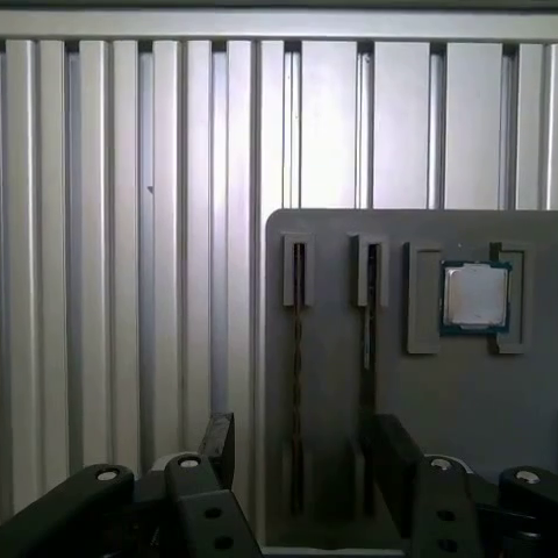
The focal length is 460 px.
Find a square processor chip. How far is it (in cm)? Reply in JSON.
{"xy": [473, 285], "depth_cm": 23.0}
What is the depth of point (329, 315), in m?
0.242
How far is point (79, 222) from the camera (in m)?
0.247
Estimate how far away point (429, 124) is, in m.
0.246
